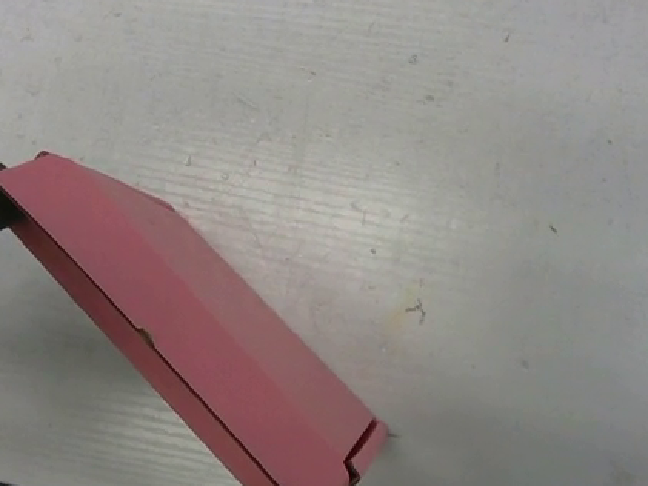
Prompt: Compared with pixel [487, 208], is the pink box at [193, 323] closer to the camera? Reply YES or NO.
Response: YES

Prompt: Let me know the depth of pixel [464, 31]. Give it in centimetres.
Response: 24.4 centimetres

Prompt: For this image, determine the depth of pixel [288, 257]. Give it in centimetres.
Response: 24.2 centimetres

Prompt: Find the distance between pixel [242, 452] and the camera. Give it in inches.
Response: 6.0 inches

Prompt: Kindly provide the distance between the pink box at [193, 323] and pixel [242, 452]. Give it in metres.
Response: 0.036 metres

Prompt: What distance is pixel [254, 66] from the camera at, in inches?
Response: 10.0 inches

